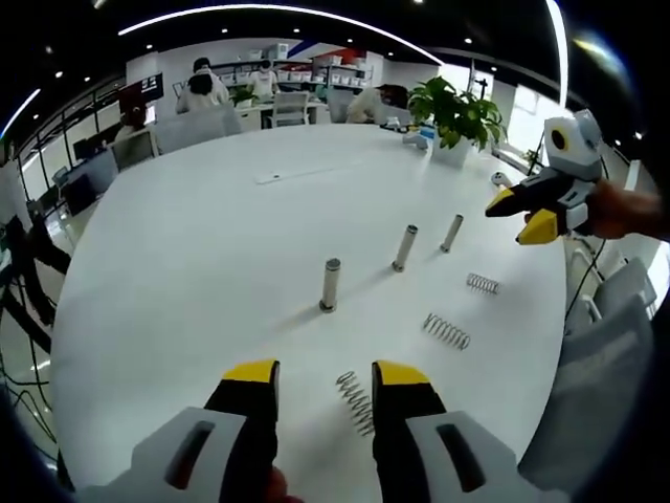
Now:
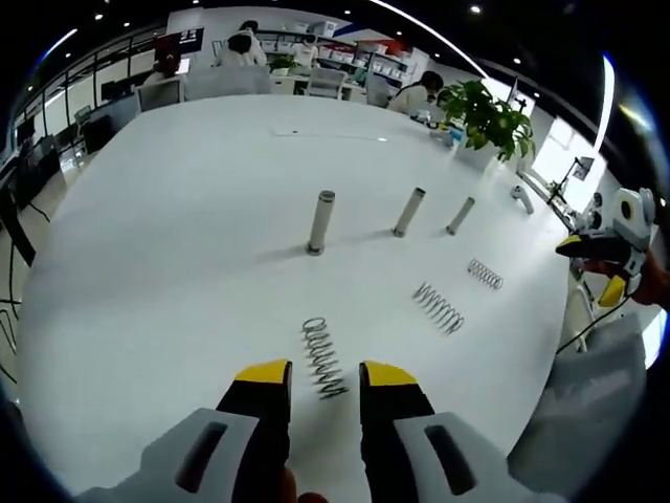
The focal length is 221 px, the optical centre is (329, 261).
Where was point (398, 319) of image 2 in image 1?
[413, 352]
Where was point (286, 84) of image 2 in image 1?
[252, 116]
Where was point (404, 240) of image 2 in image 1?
[405, 273]
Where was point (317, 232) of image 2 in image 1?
[329, 294]
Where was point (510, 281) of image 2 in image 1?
[508, 282]
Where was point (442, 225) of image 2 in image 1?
[436, 245]
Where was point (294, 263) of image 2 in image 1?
[312, 324]
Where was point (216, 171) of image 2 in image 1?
[212, 238]
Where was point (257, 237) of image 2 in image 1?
[272, 306]
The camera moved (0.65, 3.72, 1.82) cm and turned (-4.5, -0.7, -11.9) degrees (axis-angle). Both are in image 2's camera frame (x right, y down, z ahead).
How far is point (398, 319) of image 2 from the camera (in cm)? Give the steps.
Match in image 1: (413, 352)
Lens distortion: too large to triangulate
Depth by eye ≈ 16.8 cm
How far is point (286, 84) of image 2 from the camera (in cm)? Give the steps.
Match in image 1: (252, 116)
Lens distortion: too large to triangulate
Depth by eye ≈ 202.1 cm
